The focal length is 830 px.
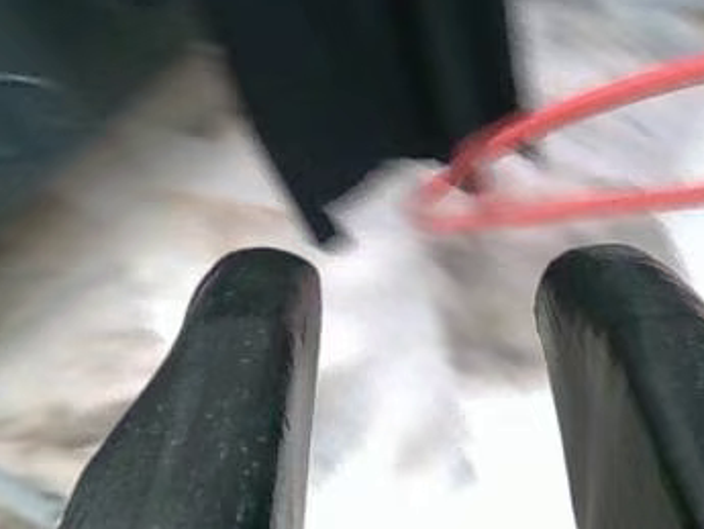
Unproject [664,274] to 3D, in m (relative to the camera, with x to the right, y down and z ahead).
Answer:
(0.034, 0.001, 0.089)

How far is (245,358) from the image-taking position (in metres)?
0.071

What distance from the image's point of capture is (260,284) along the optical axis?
86mm

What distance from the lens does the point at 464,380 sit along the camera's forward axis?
1.029m

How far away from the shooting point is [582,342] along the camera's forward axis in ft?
0.287

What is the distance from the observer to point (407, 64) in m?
0.846

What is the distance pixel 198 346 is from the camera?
7.4cm

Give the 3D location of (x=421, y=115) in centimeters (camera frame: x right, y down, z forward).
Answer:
(7.6, -16.4, 89.8)

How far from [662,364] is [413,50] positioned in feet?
2.604

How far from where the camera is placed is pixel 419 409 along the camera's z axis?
102.7 cm

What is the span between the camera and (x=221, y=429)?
6.4 cm

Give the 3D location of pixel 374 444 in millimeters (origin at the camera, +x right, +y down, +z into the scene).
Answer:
(27, 219, 1017)

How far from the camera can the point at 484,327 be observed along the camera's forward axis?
1.069 meters

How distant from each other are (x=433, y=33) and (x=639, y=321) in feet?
2.519
